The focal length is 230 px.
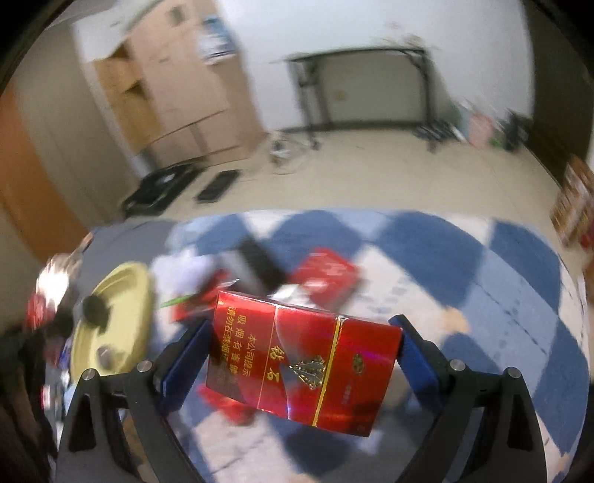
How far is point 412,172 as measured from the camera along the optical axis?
3.756 feet

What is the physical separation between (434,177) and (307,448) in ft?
4.456

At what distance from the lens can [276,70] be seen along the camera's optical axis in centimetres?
144.7

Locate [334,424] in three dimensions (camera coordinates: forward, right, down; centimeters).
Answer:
(8.2, 1.7, 7.2)

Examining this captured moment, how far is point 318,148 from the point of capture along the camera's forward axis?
1577 millimetres

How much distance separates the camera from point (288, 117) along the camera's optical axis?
70.68 inches

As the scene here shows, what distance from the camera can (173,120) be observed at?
1569mm

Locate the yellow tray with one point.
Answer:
(111,316)

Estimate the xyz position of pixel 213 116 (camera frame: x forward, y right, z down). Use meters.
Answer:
(1.512, -0.649, -1.133)

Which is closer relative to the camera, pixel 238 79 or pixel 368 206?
pixel 368 206

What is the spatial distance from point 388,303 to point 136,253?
570mm

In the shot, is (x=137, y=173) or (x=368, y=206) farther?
(x=137, y=173)

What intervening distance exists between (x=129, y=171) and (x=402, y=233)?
7.869 ft

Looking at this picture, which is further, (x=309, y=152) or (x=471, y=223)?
(x=309, y=152)

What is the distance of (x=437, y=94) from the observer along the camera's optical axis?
1.171m

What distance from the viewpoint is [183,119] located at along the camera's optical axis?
1.553 metres

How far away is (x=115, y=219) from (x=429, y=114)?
9.044ft

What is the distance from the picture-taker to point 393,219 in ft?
0.913
